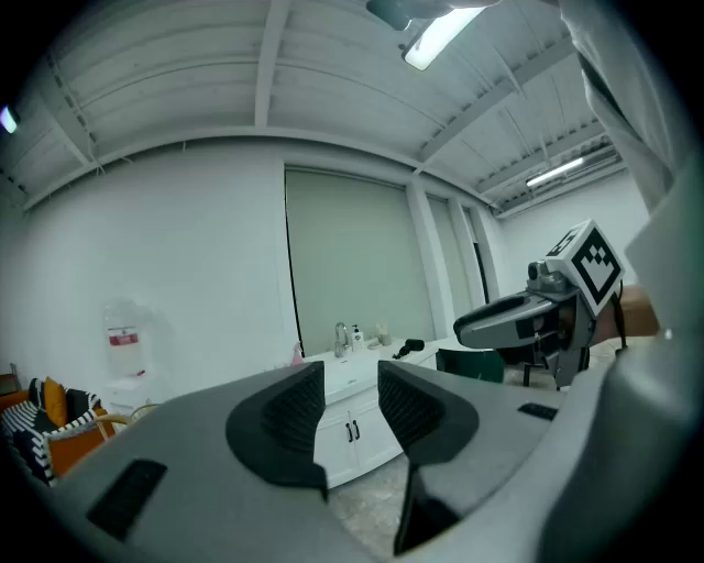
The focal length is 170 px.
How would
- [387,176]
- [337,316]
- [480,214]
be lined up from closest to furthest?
[337,316] < [387,176] < [480,214]

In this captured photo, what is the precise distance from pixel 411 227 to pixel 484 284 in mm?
2153

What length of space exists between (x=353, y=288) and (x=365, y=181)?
53.98 inches

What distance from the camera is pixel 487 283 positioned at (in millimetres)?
2826

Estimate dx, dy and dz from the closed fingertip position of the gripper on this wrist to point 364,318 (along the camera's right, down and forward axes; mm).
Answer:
(113, 287, 1443)

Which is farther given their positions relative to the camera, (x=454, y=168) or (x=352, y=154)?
(x=454, y=168)

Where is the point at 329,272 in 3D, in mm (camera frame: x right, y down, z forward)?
(-202, -94, 1485)

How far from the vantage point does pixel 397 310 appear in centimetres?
173.8

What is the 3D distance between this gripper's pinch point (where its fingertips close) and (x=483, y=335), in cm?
12.5

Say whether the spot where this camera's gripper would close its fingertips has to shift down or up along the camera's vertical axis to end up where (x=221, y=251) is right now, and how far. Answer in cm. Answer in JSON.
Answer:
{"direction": "up", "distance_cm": 27.7}

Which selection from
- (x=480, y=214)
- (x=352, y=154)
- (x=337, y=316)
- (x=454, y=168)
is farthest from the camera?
(x=480, y=214)

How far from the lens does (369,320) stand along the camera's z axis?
156.8cm

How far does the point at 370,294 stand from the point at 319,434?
1219 millimetres

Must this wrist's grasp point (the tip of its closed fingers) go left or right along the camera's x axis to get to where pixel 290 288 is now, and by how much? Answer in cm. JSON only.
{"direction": "left", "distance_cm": 44.9}

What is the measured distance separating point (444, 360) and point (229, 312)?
1777mm

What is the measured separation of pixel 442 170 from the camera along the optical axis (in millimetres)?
2136

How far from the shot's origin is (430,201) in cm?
242.0

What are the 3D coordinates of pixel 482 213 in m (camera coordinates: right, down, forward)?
(2.872, -1.518, 2.968)

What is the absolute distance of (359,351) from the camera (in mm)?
1240

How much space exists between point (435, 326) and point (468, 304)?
959mm

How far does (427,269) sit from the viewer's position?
6.578 ft

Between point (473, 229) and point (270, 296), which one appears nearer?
point (270, 296)

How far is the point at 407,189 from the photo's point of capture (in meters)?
2.13

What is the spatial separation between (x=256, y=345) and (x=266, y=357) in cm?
10.8

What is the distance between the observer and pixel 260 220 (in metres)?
1.15

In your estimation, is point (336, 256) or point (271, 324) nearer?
point (271, 324)

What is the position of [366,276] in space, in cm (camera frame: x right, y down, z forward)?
(14.9, -6.0, 164.6)
